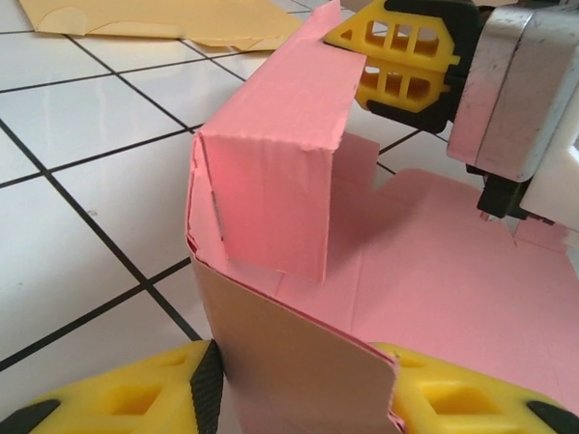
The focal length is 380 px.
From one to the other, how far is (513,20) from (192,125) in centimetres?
23.1

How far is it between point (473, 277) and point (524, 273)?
40mm

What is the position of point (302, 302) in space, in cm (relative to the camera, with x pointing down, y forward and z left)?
(4.2, 18.7, -0.6)

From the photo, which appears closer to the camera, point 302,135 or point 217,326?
point 217,326

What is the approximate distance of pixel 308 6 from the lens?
2.077 feet

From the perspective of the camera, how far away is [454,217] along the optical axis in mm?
261

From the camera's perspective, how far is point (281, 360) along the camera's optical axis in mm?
71

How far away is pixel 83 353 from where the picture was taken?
0.479ft

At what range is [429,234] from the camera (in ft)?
0.80

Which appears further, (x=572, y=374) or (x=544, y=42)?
(x=572, y=374)

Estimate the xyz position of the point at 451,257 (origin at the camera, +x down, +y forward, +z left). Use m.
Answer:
(0.025, 0.231, -0.098)

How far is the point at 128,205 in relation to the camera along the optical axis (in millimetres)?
210

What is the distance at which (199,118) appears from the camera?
294 millimetres

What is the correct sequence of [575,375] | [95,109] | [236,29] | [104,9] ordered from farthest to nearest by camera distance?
[236,29] > [104,9] > [95,109] > [575,375]

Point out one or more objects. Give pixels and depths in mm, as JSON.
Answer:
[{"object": "table", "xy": [65, 122], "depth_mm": 254}, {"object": "matt pink paper box", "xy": [270, 180], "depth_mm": 105}]

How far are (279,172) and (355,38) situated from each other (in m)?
0.10

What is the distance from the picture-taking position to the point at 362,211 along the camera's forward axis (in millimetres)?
249

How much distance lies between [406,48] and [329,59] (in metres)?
0.03
